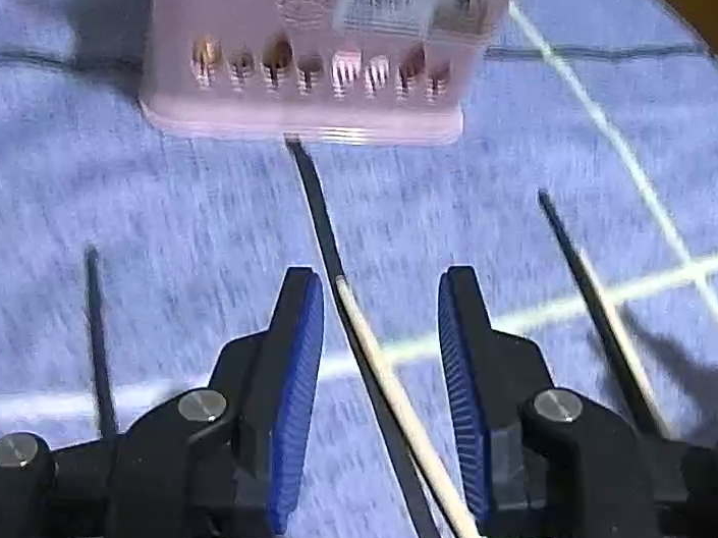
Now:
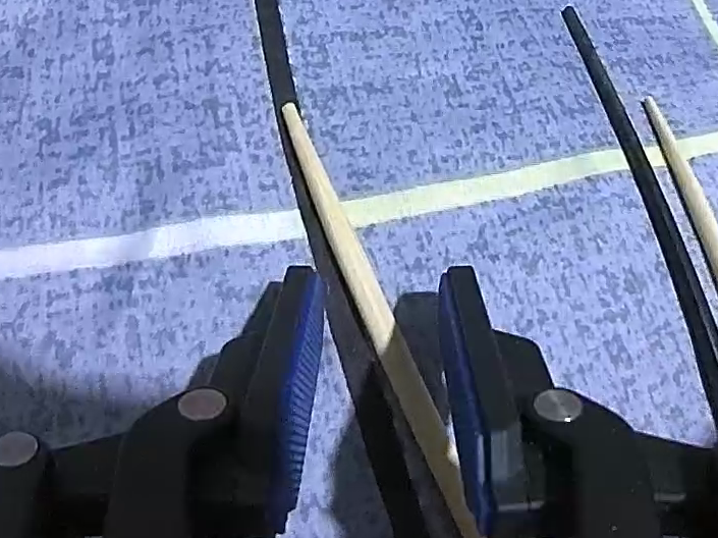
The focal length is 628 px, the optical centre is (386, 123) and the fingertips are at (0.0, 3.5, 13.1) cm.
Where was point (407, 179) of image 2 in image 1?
[422, 331]
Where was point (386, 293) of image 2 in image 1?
[416, 410]
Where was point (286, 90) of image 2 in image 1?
[337, 269]
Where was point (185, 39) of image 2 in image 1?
[262, 232]
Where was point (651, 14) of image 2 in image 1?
[597, 189]
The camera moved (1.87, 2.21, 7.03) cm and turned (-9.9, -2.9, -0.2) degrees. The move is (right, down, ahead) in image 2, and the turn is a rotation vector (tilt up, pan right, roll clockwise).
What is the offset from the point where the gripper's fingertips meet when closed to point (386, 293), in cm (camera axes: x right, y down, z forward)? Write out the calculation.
In image 1: (416, 410)
Lens distortion: significant, but it mostly cancels in the depth
Without the rotation = (416, 410) rotated by (9.9, 2.9, 0.2) degrees = (445, 288)
Parallax in x = 445 - 386 = 59 px
Pixels from centre = 445 - 386 = 59 px
Depth = (focal length * move right - pixels from centre * move ahead) / parallax = (628 * 1.87 - 59 * 7.03) / 59 = (1174.36 - 414.77) / 59 = 759.59 / 59 = 12.9 cm
Right of the camera = (x - centre x) * depth / focal length = (386 - 386) * 12.9 / 628 = 0.0 cm
Down from the camera = (y - centre y) * depth / focal length = (293 - 123) * 12.9 / 628 = 3.5 cm
Offset = (right, down, depth) - fingertips = (0.0, 3.5, 12.9) - (0.0, 3.5, 13.1) = (0.0, 0.0, -0.2) cm
Between the fingers? yes
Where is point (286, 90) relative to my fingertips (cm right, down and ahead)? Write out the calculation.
In image 1: (337, 269)
Lens distortion: small
Without the rotation = (337, 269) rotated by (9.9, 2.9, 0.2) degrees = (369, 158)
Parallax in x = 369 - 286 = 83 px
Pixels from centre = 369 - 386 = -17 px
Depth = (focal length * move right - pixels from centre * move ahead) / parallax = (628 * 1.87 - (-17) * 7.03) / 83 = (1174.36 - (-119.51)) / 83 = 1293.87 / 83 = 15.6 cm
Right of the camera = (x - centre x) * depth / focal length = (286 - 386) * 15.6 / 628 = -2.5 cm
Down from the camera = (y - centre y) * depth / focal length = (90 - 123) * 15.6 / 628 = -0.8 cm
Offset = (right, down, depth) - fingertips = (-2.5, -0.8, 15.6) - (0.0, 3.5, 13.1) = (-2.5, -4.3, 2.5) cm
Between the fingers? no
